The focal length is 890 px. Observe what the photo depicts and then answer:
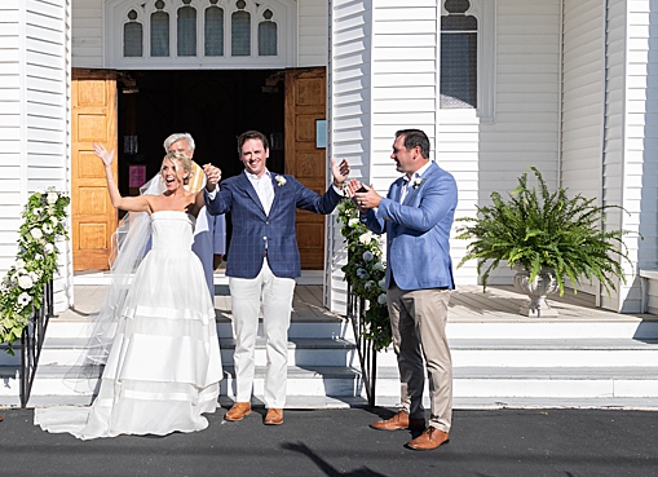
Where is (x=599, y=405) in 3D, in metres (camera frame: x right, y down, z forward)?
(2.08, 1.30, 7.12)

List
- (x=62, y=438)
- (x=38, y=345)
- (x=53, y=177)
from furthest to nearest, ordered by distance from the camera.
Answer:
(x=53, y=177) > (x=38, y=345) > (x=62, y=438)

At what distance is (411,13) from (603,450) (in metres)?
4.10

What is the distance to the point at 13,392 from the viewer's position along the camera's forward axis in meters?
6.71

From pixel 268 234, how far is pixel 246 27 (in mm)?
5058

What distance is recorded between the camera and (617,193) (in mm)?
9020

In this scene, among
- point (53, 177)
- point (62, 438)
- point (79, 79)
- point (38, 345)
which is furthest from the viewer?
point (79, 79)

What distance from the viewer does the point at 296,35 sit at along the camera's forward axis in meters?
10.5

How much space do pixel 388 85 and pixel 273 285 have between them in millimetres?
2673

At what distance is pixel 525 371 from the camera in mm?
7464

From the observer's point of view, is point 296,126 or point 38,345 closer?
point 38,345

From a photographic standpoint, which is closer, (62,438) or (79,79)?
(62,438)

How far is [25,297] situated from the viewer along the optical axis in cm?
649

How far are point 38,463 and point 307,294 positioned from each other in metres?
4.46

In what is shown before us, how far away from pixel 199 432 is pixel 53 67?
401cm

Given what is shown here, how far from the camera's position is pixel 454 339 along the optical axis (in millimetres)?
7846

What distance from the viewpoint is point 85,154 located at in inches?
400

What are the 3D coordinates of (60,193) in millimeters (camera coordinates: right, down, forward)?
(-2404, -409, 7752)

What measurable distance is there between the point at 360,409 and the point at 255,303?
1.23 m

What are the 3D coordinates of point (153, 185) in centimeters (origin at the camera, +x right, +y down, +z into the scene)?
(-128, -39, 636)

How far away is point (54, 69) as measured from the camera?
8.14 m

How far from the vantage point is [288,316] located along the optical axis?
6.22m
